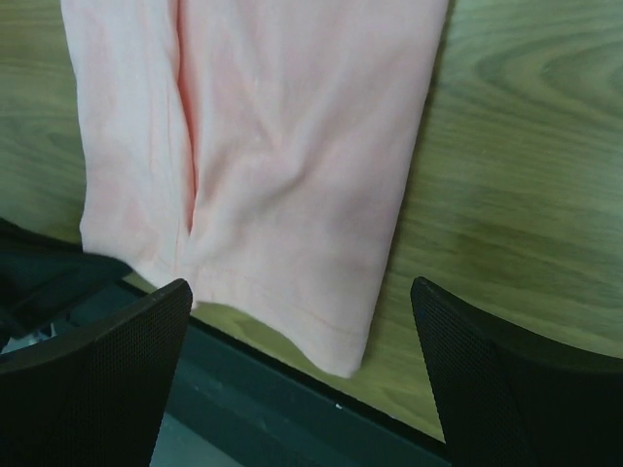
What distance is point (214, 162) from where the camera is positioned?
22.1 centimetres

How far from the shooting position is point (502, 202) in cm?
15.0

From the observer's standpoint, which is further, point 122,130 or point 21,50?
point 21,50

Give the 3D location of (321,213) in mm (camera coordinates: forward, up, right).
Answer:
(196, 11, 4)

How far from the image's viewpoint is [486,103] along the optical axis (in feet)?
0.462

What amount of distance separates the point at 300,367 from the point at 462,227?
0.143m

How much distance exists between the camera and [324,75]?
0.554 feet

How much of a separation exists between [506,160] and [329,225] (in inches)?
3.40

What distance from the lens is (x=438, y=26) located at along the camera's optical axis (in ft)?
0.459

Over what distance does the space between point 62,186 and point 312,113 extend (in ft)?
0.850

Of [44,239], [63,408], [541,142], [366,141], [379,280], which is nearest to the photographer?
[63,408]

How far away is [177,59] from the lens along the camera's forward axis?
0.209 meters

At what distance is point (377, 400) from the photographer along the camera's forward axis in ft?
0.727

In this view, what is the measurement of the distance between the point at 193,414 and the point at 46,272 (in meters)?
0.174

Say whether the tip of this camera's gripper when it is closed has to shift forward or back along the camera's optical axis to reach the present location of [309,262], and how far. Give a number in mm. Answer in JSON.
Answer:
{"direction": "forward", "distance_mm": 62}

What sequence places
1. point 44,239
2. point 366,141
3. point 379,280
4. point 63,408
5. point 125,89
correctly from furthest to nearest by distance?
point 44,239, point 125,89, point 379,280, point 366,141, point 63,408

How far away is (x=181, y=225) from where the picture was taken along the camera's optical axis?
10.08 inches

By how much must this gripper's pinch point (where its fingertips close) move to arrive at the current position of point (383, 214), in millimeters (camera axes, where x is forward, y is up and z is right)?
(29, 29, 38)

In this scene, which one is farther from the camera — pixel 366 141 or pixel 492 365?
pixel 366 141

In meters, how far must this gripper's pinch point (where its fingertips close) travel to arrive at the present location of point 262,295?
0.090

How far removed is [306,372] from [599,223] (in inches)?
7.09

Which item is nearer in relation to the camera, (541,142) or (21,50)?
(541,142)

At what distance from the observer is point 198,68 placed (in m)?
0.204

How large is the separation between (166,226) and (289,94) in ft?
0.453

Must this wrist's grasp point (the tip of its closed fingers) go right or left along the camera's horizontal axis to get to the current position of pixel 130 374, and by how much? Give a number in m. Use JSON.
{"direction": "left", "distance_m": 0.043}

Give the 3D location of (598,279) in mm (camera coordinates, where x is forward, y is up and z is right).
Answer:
(142, -17, 107)

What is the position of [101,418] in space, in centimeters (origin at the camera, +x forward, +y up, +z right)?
(8.7, -4.2, -4.9)
